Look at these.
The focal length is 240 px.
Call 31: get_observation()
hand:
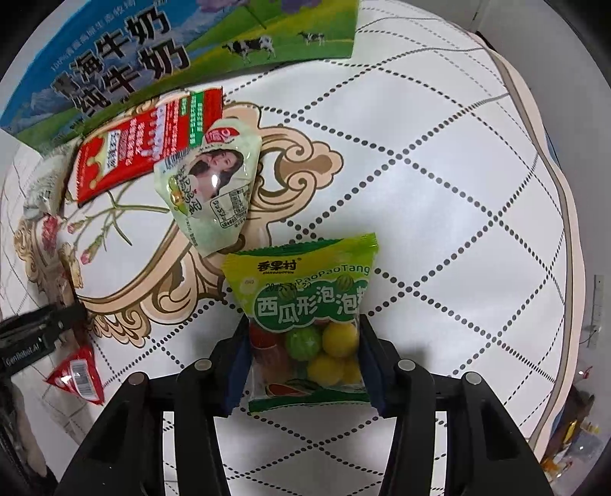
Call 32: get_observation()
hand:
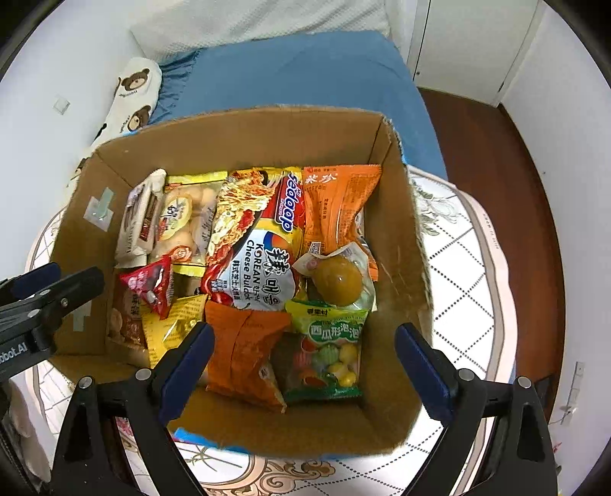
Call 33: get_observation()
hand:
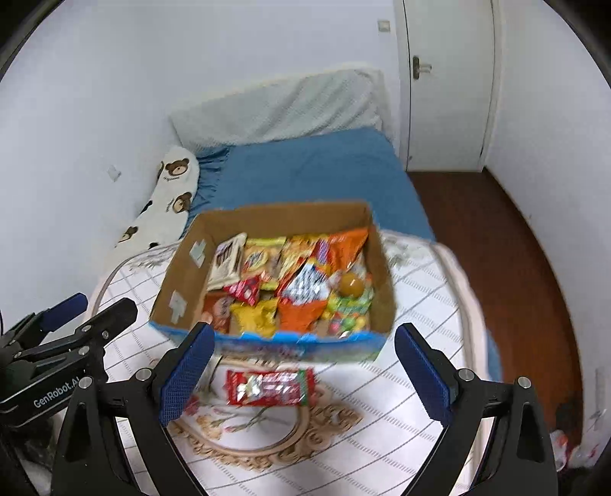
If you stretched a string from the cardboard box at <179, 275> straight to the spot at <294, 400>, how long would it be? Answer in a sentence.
The spot at <294, 400> lies at a distance from the cardboard box at <179, 275> of about 0.280 m.
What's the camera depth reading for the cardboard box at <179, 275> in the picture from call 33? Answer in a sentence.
The z-distance from the camera to the cardboard box at <179, 275> in the picture from call 33 is 0.372 m.
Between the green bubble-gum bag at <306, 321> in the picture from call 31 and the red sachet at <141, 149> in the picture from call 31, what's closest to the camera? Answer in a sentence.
The nearer to the camera, of the green bubble-gum bag at <306, 321> in the picture from call 31 and the red sachet at <141, 149> in the picture from call 31, is the green bubble-gum bag.
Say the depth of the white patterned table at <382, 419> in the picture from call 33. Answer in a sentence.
The estimated depth of the white patterned table at <382, 419> in the picture from call 33 from the camera is 0.260 m.
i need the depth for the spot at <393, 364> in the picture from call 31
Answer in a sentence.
The photo places the spot at <393, 364> in the picture from call 31 at a depth of 0.075 m.
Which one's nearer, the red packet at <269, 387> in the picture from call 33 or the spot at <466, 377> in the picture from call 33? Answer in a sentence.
Of the two, the red packet at <269, 387> in the picture from call 33 and the spot at <466, 377> in the picture from call 33, the one nearest the camera is the spot at <466, 377> in the picture from call 33.
